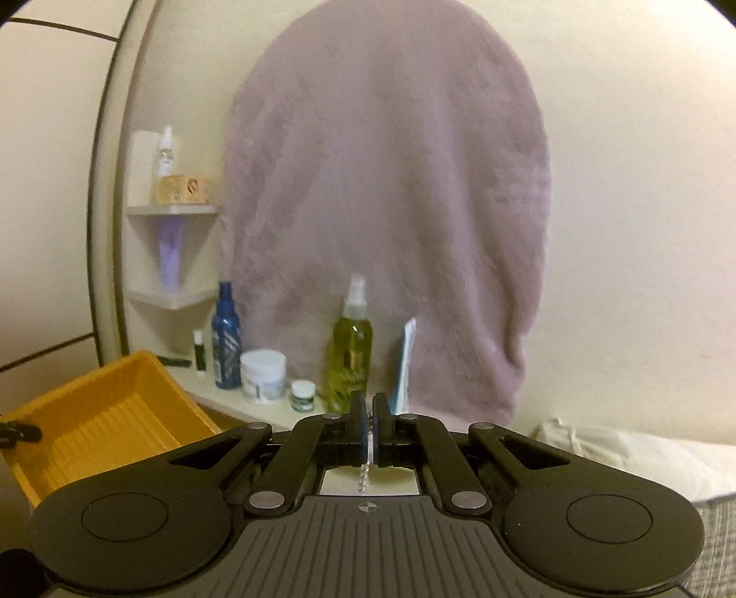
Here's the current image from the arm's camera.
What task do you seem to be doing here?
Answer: Unclear; perhaps handling a beaded chain
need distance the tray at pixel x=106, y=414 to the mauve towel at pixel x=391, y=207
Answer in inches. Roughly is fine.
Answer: approx. 18 inches
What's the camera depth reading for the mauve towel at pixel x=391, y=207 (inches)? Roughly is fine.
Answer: approx. 15 inches
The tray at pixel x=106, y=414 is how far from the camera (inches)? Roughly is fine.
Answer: approx. 14 inches
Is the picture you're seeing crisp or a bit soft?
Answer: A bit soft and grainy
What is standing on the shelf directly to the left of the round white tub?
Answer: A dark blue bottle
